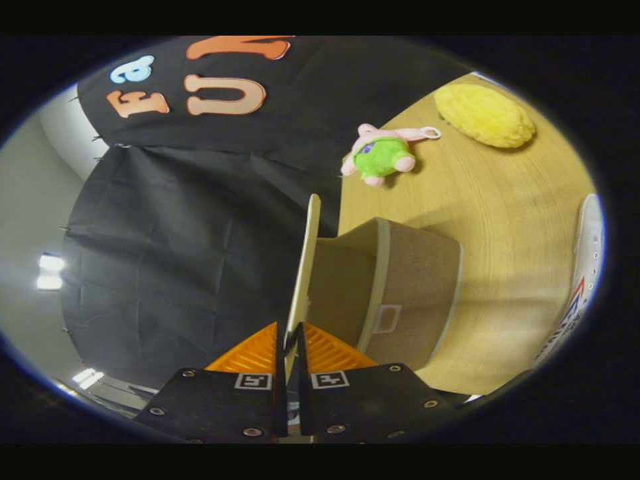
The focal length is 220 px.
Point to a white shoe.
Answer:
(588, 267)

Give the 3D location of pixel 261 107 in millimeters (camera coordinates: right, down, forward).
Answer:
(-182, -542, 619)

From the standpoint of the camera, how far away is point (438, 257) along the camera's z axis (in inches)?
9.60

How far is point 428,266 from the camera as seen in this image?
0.23 m

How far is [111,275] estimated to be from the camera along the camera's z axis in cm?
57.8

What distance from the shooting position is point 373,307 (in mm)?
195

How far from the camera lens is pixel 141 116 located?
52.3 centimetres

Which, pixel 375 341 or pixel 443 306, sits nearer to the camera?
pixel 375 341

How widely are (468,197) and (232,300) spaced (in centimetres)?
90.2

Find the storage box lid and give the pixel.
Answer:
[308, 261]

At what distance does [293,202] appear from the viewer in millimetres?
1025

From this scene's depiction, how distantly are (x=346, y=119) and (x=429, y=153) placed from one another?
429 millimetres

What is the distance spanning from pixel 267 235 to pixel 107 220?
2.503 ft

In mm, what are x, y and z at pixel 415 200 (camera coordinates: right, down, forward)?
(191, -90, 399)

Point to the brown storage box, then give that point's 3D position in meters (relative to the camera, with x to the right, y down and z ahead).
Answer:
(409, 287), at (0.096, 0.056, 0.215)

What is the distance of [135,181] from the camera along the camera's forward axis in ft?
2.29

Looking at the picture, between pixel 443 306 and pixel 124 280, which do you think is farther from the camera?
pixel 124 280

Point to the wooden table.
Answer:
(495,213)

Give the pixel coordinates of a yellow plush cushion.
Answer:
(485, 115)

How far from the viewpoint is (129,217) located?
66.3 centimetres

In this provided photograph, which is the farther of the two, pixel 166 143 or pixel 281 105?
pixel 166 143
